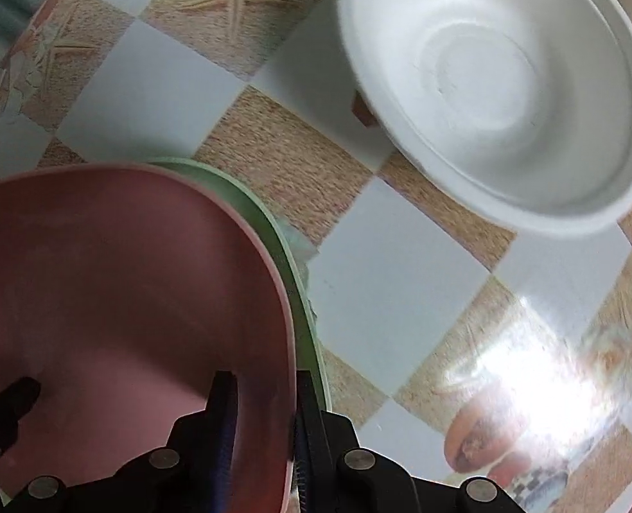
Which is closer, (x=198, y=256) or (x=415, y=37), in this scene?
(x=198, y=256)

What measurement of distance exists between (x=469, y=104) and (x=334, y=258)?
100 millimetres

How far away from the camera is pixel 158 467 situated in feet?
0.222

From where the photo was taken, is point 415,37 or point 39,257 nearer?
point 39,257

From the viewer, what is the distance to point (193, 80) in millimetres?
182

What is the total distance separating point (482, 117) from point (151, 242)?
0.510 ft

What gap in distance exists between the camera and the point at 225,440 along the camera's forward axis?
85mm

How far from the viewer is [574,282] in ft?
0.628

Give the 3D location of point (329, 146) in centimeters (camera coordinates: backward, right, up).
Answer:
(-18.6, 0.7, 5.3)

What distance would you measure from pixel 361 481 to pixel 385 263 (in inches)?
5.05

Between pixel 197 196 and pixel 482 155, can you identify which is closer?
pixel 197 196

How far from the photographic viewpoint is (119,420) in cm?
13.3

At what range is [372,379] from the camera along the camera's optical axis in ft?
0.630

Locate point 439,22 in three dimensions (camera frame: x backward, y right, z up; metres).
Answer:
(-0.161, 0.063, 0.113)

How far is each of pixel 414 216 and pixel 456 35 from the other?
0.094 m

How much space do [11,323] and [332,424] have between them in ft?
0.442

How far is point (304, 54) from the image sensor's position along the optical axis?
0.181 metres

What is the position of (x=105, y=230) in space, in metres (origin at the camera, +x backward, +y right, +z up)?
(-0.120, -0.070, 0.010)

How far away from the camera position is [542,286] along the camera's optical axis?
0.192 metres

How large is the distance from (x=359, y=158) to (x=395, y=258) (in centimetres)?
5.1

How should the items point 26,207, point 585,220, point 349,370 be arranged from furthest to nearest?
point 349,370 → point 585,220 → point 26,207

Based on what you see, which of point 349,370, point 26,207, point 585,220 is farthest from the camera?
point 349,370

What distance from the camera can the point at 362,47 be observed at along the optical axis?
138mm
